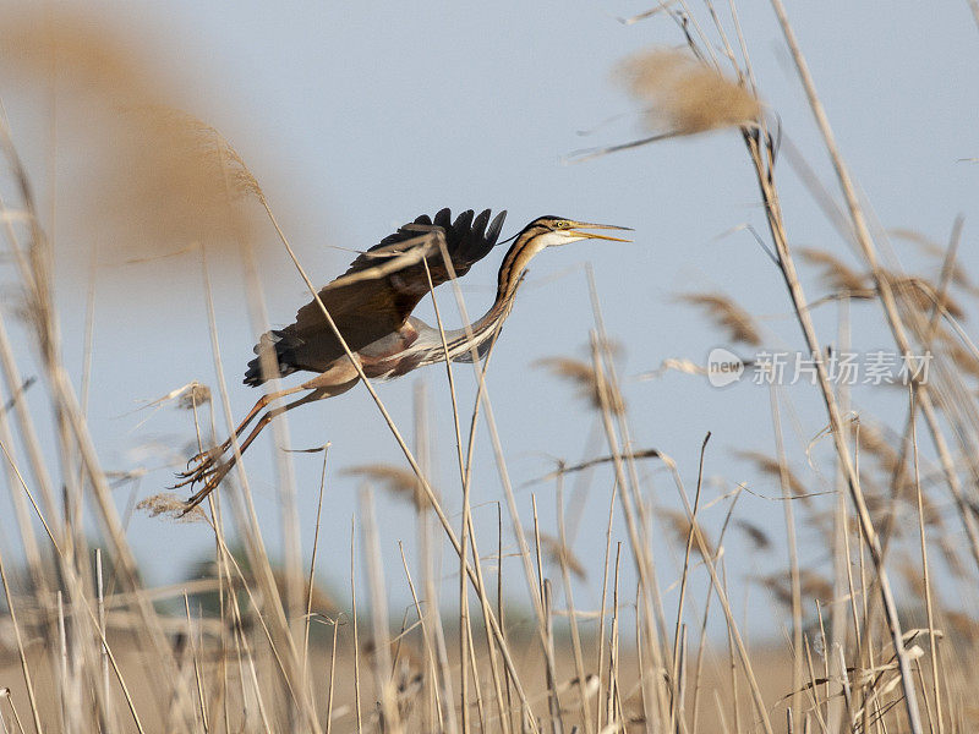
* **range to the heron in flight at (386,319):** 2.74 m
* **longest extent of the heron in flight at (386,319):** 0.97 m
